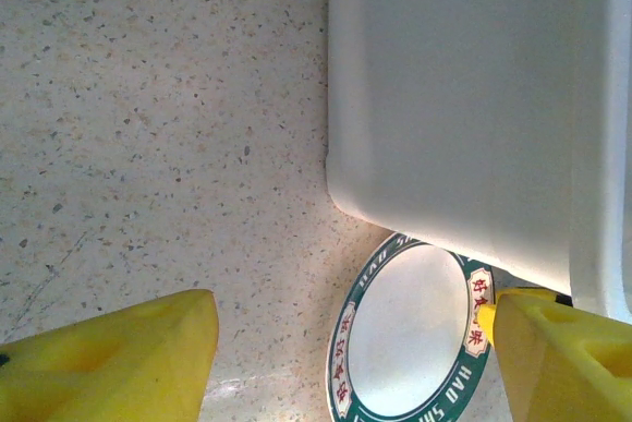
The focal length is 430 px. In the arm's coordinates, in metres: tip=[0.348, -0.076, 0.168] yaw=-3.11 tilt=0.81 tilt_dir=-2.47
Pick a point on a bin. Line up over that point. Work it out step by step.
Bin: at (469, 84)
Where the gripper would land: (159, 220)
Error right in the picture ≈ 0.088 m
Error up in the picture ≈ 0.063 m
Picture right, in the arm's axes = (cos(yaw), sin(yaw)) = (cos(-3.11), sin(-3.11)) = (-1.000, -0.032)
Picture up, in the arm's axes = (-sin(yaw), cos(yaw)) = (0.032, -1.000)
Move = error right × picture right + error up × picture up = 0.088 × (-1.000, -0.032) + 0.063 × (0.032, -1.000) = (-0.086, -0.066) m
Target = tip + move = (0.348, -0.076) + (-0.086, -0.066) = (0.262, -0.142) m
Distance to move = √((-0.086)² + (-0.066)²) = 0.108 m
Already lined up (within 0.02 m)? 0.108 ≥ 0.02, so no
